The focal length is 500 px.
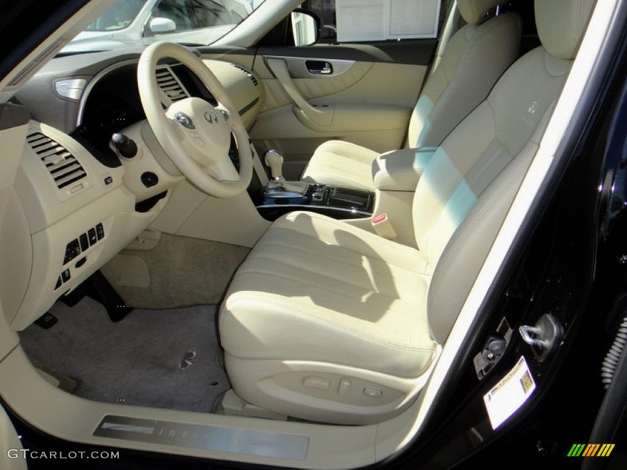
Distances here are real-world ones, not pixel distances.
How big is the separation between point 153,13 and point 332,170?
1081mm

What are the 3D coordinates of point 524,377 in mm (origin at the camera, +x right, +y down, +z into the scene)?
(352, 238, 836)

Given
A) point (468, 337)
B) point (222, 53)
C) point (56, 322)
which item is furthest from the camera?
point (222, 53)

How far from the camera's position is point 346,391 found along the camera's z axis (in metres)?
1.10

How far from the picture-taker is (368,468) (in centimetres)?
101

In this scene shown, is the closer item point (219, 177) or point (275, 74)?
point (219, 177)

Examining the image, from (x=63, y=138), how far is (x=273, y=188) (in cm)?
82

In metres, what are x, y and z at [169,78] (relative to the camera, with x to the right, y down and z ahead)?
(-0.47, -0.51, 1.62)

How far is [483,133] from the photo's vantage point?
1.26 meters

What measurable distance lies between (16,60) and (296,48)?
207 cm

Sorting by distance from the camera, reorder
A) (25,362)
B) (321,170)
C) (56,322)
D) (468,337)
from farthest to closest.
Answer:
1. (321,170)
2. (56,322)
3. (25,362)
4. (468,337)

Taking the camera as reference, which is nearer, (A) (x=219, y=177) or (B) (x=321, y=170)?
(A) (x=219, y=177)

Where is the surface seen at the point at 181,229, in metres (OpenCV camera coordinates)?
(-0.46, -0.02, 1.74)

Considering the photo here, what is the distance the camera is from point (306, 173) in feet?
6.68

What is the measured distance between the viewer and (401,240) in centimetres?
171

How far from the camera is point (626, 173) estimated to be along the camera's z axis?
0.73 meters

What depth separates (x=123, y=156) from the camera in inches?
50.4

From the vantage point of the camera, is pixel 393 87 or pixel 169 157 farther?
pixel 393 87

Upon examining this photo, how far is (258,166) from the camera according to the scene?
199 cm

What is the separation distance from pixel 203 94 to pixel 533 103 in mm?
1143

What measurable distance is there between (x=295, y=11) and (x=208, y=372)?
1.86 m

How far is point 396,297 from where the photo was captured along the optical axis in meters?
1.25

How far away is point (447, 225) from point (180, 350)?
3.19 ft
